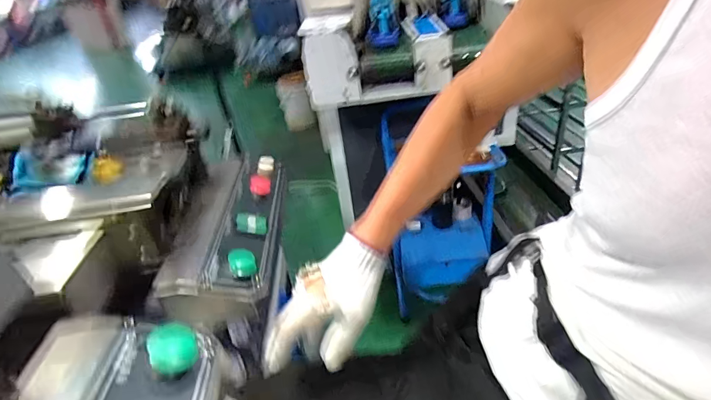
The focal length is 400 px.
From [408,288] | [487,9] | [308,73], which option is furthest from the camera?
[408,288]

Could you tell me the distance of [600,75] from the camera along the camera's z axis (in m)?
0.27

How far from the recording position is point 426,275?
5.112 feet

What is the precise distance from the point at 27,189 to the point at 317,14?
1090mm

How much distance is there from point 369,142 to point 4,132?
108.4 cm

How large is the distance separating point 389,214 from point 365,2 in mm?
1225

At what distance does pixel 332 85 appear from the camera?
3.994ft

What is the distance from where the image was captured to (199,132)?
0.82m

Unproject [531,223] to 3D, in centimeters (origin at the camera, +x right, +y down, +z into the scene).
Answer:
(85.3, 11.3, 192.8)

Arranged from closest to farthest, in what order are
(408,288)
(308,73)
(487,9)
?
1. (308,73)
2. (487,9)
3. (408,288)

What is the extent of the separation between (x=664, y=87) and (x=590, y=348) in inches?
9.32

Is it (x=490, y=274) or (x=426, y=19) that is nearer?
(x=490, y=274)

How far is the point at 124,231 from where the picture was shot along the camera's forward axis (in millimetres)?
606

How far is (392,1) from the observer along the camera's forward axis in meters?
1.32

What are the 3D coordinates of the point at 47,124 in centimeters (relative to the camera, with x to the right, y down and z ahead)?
(-56.5, -14.0, 76.0)

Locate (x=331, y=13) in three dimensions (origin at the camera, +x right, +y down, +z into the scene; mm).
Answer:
(-89, -706, 1530)

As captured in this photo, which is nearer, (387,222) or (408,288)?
(387,222)

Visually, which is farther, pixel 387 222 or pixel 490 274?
pixel 490 274

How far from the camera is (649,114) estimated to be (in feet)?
0.71

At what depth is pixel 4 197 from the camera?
2.282 ft

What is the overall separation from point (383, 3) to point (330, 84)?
327mm

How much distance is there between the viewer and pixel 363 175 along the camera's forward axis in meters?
1.77

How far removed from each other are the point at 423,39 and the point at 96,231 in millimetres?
973
